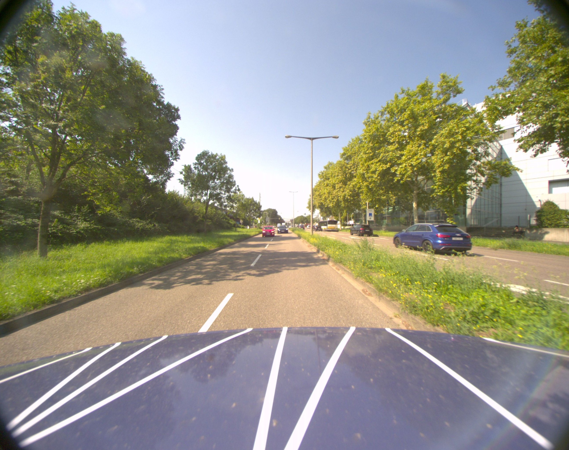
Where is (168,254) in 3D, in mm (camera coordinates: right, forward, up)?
(-5417, 9258, -1278)

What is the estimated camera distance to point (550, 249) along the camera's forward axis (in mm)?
9860

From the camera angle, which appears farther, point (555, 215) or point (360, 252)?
point (555, 215)

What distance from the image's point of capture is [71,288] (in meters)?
4.65

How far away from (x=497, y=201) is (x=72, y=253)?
61.4 metres

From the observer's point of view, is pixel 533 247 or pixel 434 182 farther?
pixel 434 182

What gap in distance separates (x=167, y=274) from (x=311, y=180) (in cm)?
1546

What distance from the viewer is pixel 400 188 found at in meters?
22.8

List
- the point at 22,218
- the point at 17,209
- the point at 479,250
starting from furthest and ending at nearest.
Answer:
the point at 17,209 → the point at 22,218 → the point at 479,250

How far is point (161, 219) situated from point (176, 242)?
638 cm

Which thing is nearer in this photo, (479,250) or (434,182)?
(479,250)

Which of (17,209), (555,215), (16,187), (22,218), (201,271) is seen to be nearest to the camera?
(201,271)

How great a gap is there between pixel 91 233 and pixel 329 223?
40.4 metres

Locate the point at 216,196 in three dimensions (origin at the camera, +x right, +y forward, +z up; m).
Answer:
(-8.07, 23.34, 3.52)

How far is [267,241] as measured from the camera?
804 inches

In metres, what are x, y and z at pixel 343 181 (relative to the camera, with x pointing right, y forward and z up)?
(10.51, 36.54, 8.40)

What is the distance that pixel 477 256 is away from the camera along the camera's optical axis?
27.0ft

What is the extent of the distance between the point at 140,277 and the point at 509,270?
12.4 metres

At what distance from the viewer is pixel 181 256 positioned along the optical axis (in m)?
9.04

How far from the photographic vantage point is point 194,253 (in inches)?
406

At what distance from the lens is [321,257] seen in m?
9.56

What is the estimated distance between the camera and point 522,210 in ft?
123

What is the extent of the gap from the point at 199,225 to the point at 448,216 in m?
27.1
